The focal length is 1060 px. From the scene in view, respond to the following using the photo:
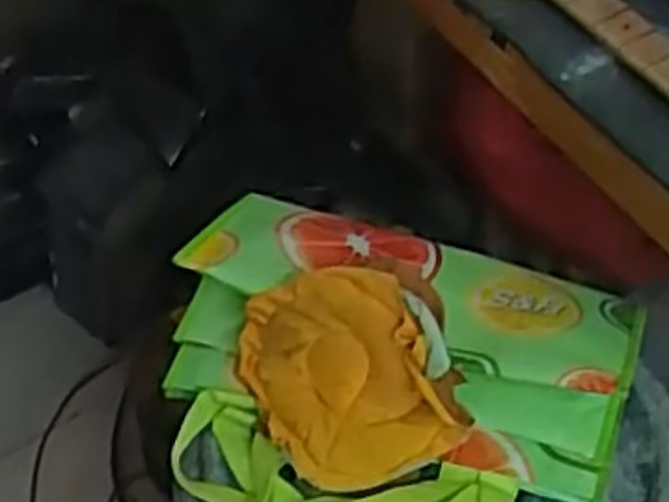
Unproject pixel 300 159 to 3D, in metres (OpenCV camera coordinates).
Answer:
(-0.040, -0.112, 1.316)

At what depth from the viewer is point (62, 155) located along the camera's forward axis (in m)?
1.317

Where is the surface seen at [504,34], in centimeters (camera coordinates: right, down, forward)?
(14.5, -18.4, 90.8)

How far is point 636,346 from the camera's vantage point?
34.02 inches

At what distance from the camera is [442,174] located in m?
1.214

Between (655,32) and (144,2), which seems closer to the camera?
(655,32)

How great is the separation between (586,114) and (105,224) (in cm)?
59.2

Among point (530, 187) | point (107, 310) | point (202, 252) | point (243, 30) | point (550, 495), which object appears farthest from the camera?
point (107, 310)

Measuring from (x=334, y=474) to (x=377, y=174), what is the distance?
53.5 cm

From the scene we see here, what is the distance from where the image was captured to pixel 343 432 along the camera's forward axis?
2.788 ft

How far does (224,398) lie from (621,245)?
40.9cm

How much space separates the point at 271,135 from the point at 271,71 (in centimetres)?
7.8

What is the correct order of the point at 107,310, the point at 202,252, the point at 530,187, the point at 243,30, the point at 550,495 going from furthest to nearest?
the point at 107,310 > the point at 243,30 > the point at 530,187 > the point at 202,252 > the point at 550,495

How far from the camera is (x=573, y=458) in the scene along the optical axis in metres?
0.834

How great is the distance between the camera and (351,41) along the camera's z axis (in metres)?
1.191

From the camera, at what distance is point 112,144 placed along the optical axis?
128.4 cm

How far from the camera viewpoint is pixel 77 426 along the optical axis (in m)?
1.481

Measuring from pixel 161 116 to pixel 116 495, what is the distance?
0.491 m

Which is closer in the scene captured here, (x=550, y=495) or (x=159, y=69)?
(x=550, y=495)

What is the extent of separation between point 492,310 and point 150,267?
1.571 ft

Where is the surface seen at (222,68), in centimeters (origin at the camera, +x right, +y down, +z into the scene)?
(-13.1, -21.5, 127.8)

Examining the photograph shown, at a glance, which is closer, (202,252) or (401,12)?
(202,252)

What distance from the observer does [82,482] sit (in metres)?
1.443
